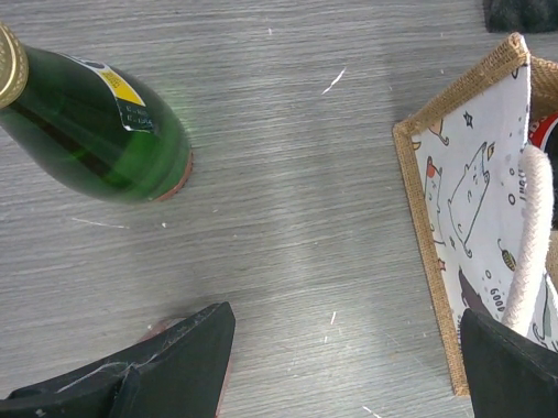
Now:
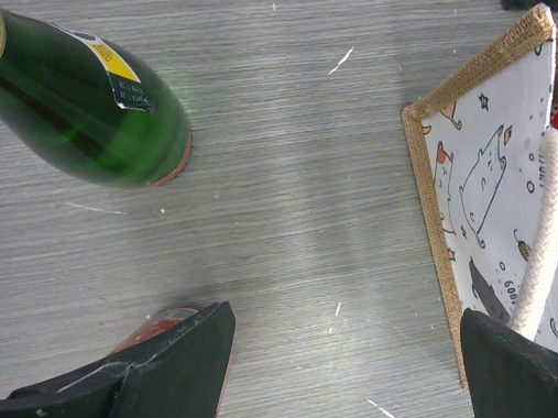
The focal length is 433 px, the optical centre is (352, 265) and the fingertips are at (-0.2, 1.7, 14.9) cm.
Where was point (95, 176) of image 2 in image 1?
[100, 192]
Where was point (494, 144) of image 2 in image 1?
[479, 159]
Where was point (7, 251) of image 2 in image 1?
[14, 264]
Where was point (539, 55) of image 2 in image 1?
[516, 78]
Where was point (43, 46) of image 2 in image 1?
[59, 76]
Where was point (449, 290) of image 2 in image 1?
[440, 299]
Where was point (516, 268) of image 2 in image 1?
[501, 277]
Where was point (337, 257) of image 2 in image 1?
[332, 268]
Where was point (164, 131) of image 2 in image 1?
[166, 150]
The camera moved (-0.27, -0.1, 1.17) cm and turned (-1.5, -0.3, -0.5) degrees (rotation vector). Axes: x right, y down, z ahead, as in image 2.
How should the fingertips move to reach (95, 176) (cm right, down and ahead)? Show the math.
In image 1: (100, 192)
Lens distortion: small
With the camera's turn undone = (100, 192) rotated by (1.5, 0.3, 0.5) degrees = (103, 178)
Disparity in x = 103 - 95 = 8 px, too small to triangulate
Depth by eye ~ 19.8 cm
Right of the camera ~ -11.9 cm
Down from the camera ~ -4.1 cm
Offset = (right, down, depth) - fingertips = (-11.9, -4.1, 19.8) - (-0.2, 1.7, 14.9) = (-11.7, -5.8, 4.9) cm
Would the fingertips close on that exact spot? no
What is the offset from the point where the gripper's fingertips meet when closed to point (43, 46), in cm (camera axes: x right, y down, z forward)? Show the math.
In image 1: (59, 76)
Lens distortion: small, but there's too little parallax to triangulate reliably
Depth by eye ~ 13.6 cm
Right of the camera ~ -9.8 cm
Down from the camera ~ -7.0 cm
Offset = (right, down, depth) - fingertips = (-9.8, -7.0, 13.6) - (-0.2, 1.7, 14.9) = (-9.6, -8.7, -1.3) cm
Would the fingertips close on that exact spot? no
